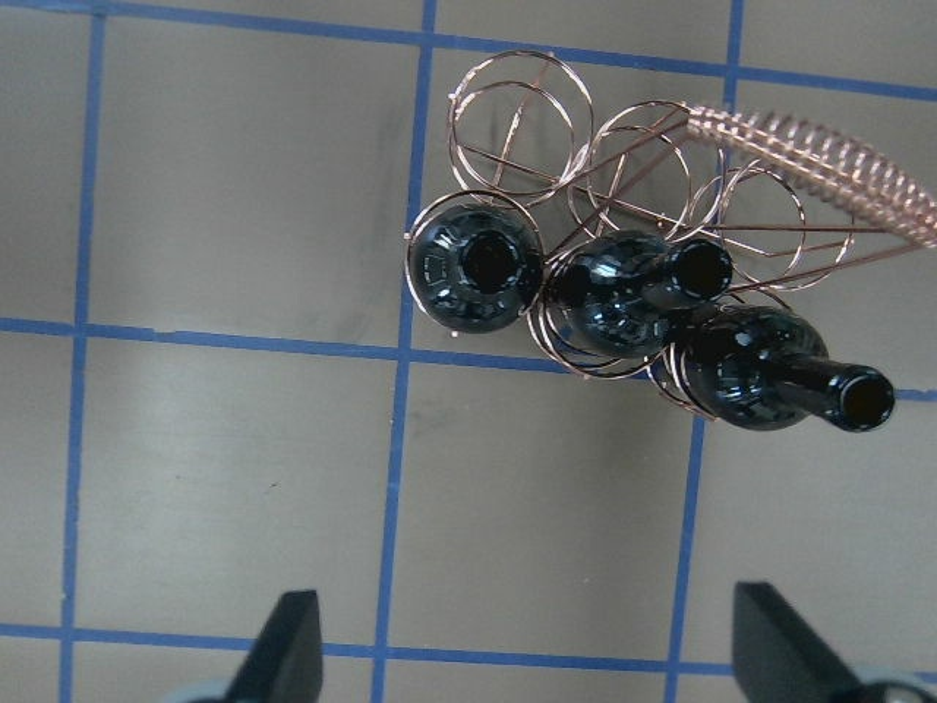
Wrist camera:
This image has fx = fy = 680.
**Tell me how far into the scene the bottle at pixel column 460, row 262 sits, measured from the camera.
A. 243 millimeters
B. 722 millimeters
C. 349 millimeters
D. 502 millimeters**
C. 349 millimeters

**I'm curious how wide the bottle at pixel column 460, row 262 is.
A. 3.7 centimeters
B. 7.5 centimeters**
B. 7.5 centimeters

